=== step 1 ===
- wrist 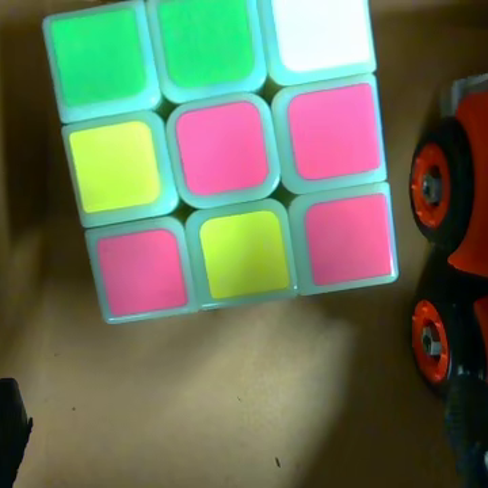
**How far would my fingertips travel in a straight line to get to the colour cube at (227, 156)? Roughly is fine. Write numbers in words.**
five centimetres

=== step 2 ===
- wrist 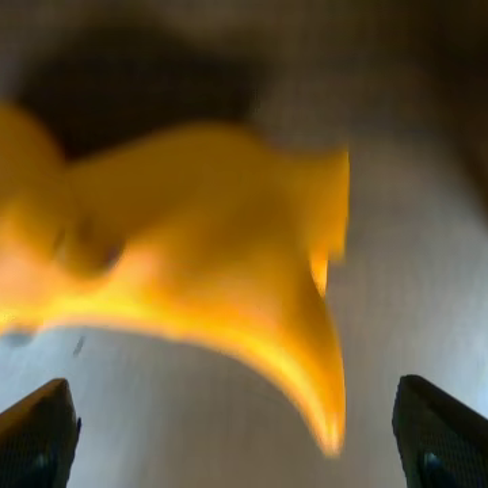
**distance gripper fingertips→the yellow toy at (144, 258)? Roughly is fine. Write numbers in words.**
four centimetres

